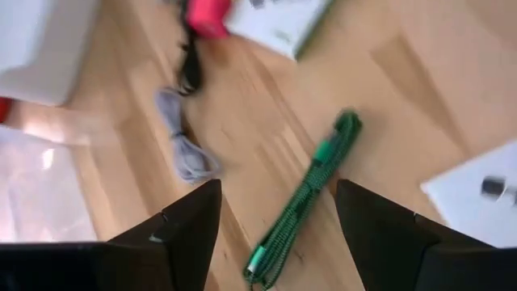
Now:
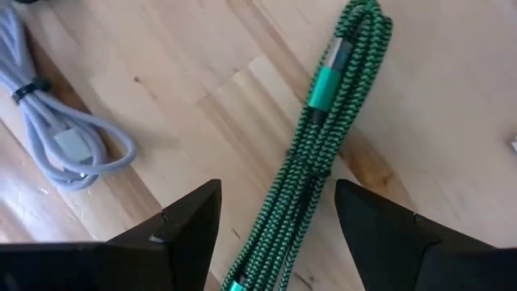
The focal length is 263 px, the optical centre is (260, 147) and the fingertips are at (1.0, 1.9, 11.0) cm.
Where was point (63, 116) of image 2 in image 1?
[189, 148]
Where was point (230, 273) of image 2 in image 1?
[258, 243]
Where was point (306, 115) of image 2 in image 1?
[312, 163]
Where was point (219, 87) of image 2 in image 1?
[265, 142]
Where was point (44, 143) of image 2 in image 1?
[181, 159]
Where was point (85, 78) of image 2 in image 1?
[202, 130]
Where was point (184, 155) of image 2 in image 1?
[243, 174]
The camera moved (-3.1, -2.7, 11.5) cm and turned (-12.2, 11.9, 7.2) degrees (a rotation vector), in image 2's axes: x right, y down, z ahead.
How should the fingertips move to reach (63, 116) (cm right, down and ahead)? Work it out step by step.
Match in image 1: (189, 148)
Lens distortion: small
With the camera's turn undone = (189, 148) rotated by (12.2, -11.9, -7.2) degrees = (121, 102)
Parallax in x = 121 - 63 = 58 px
Pixels from centre = 121 - 260 = -139 px
Depth = (focal length * move right - pixels from centre * move ahead) / parallax = (263 * (-3.1) - (-139) * 11.5) / 58 = (-815.3 - (-1598.5)) / 58 = 783.2 / 58 = 13.5 cm
Right of the camera ~ -10.3 cm
Down from the camera ~ -1.6 cm
Offset = (right, down, depth) - fingertips = (-10.3, -1.6, 13.5) - (1.0, 1.9, 11.0) = (-11.3, -3.5, 2.5) cm
Would the fingertips close on that exact spot? no
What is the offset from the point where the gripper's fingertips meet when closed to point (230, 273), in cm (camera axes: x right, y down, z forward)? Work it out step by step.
Match in image 1: (258, 243)
Lens distortion: small
With the camera's turn undone = (258, 243) rotated by (12.2, -11.9, -7.2) degrees = (212, 187)
Parallax in y = 187 - 273 = -86 px
Pixels from centre = 187 - 147 = 40 px
Depth = (focal length * move down - pixels from centre * move ahead) / parallax = (263 * (-2.7) - 40 * 11.5) / (-86) = (-710.1 - 460) / (-86) = -1170.1 / (-86) = 13.6 cm
Right of the camera = (x - centre x) * depth / focal length = (230 - 260) * 13.6 / 263 = -1.6 cm
Down from the camera = (y - centre y) * depth / focal length = (273 - 147) * 13.6 / 263 = 6.5 cm
Offset = (right, down, depth) - fingertips = (-1.6, 6.5, 13.6) - (1.0, 1.9, 11.0) = (-2.6, 4.6, 2.6) cm
Would the fingertips close on that exact spot? no
